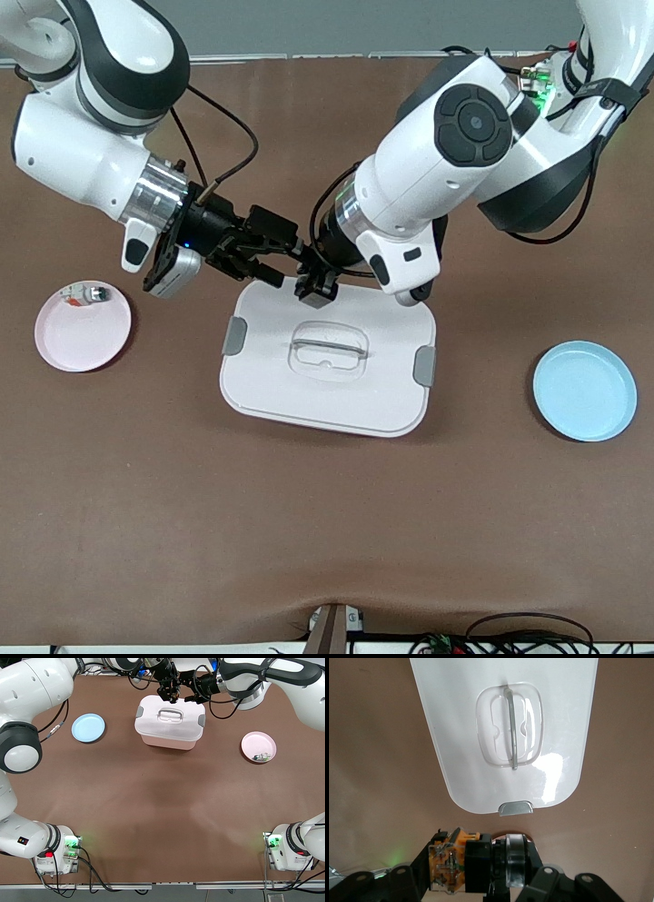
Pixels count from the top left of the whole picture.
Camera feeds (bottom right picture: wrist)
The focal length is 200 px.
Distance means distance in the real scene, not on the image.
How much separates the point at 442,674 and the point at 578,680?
0.178 meters

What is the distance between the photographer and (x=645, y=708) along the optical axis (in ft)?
1.410

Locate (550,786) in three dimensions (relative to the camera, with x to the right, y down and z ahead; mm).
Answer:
(102, 8, 349)

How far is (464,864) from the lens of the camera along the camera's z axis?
4.80 inches

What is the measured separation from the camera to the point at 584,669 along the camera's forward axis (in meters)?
0.250

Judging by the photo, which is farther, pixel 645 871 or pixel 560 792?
pixel 645 871

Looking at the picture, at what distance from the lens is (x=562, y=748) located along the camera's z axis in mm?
311

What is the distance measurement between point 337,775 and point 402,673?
1.029 ft

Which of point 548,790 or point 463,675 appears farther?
point 548,790

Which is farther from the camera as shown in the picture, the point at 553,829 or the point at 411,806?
the point at 553,829

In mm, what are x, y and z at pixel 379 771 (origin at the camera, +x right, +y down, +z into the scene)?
(-287, -25, 495)

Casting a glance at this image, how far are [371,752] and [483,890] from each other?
468 mm

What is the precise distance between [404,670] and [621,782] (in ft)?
1.929

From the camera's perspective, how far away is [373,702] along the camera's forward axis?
0.407m

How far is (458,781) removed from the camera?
33.9 centimetres

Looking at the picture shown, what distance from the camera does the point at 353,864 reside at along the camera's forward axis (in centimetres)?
68.8

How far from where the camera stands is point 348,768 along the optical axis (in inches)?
19.20
